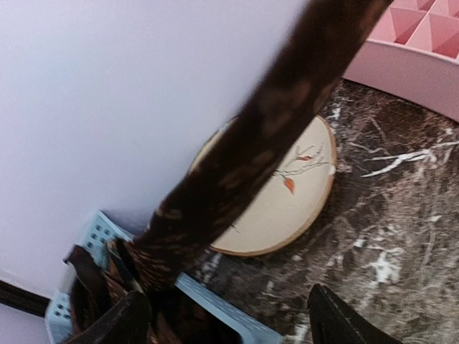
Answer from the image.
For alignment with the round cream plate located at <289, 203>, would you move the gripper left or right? It's right for the round cream plate located at <289, 203>.
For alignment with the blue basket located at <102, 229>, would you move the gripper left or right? It's left for the blue basket located at <102, 229>.
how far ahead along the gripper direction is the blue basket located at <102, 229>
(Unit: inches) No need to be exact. Around 8 inches to go.
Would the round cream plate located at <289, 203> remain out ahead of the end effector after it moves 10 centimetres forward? yes
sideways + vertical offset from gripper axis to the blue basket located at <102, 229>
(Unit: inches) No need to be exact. Aligning the claw with the blue basket located at <102, 229> in the gripper's frame takes 7 inches to the left and 5 inches down.
